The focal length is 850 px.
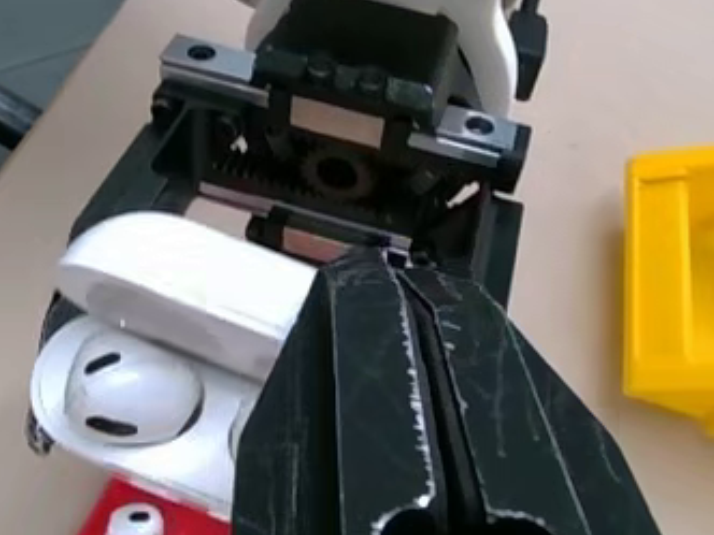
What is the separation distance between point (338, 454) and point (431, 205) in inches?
4.69

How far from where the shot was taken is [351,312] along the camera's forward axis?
7.5cm

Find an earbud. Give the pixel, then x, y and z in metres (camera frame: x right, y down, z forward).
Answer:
(115, 387), at (-0.035, 0.017, 0.121)

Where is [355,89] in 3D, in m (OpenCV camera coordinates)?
(0.000, -0.033, 0.154)

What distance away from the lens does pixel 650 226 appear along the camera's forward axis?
382 millimetres

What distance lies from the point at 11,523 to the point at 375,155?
188 millimetres

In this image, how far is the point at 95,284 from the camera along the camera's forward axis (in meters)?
0.12

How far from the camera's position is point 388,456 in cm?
6.2

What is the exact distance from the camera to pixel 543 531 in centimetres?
6.0

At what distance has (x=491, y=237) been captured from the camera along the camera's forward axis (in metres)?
0.16

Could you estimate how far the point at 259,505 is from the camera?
0.204ft

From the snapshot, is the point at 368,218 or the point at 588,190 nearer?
the point at 368,218

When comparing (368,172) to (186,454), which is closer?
(186,454)

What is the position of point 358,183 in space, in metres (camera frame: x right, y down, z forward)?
(0.000, -0.018, 0.175)

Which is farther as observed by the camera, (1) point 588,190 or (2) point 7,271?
(1) point 588,190

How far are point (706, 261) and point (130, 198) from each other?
1.167ft

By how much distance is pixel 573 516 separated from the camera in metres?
0.06

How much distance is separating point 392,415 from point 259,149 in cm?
11.9
